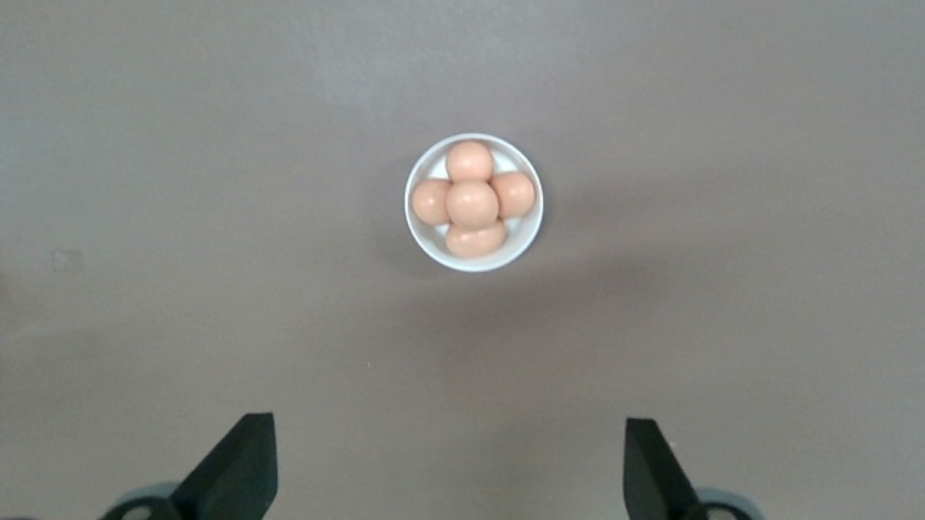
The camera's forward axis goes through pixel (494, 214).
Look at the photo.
What is the position of the brown egg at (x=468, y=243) in cm, measured from the camera along the axes x right, y up, z backward? -> -2.3, -2.5, -51.7
